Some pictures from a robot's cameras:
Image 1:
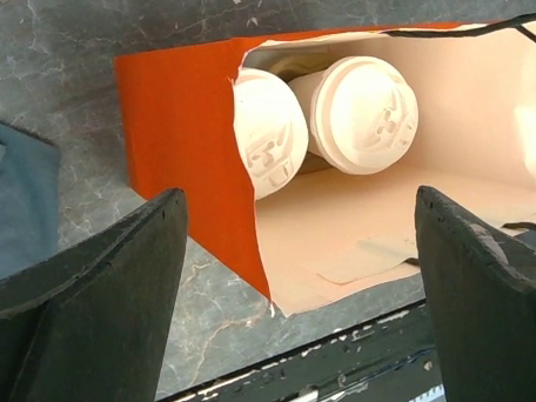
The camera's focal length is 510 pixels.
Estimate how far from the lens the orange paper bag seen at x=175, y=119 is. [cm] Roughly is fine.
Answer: 29
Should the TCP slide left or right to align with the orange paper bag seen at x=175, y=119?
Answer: left
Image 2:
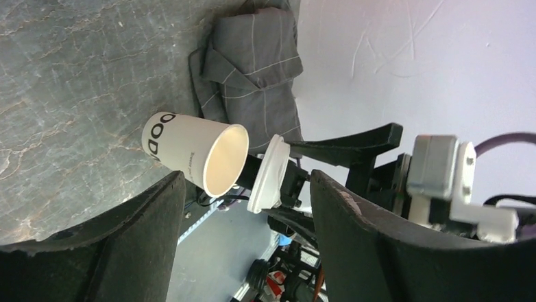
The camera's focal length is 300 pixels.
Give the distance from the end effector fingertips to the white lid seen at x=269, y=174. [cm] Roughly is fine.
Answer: 13
